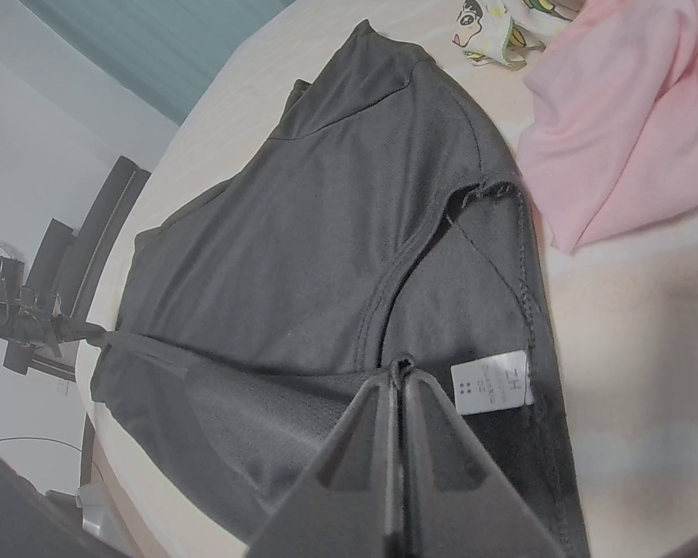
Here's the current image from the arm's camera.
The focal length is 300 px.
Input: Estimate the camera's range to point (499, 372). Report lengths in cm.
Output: 10.2 cm
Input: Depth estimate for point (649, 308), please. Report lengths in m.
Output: 0.076 m
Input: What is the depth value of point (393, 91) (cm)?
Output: 19.5 cm
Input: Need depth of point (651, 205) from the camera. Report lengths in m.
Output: 0.067 m
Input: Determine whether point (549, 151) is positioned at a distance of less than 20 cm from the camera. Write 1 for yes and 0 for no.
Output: 1
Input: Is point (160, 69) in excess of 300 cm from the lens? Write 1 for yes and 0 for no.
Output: 0
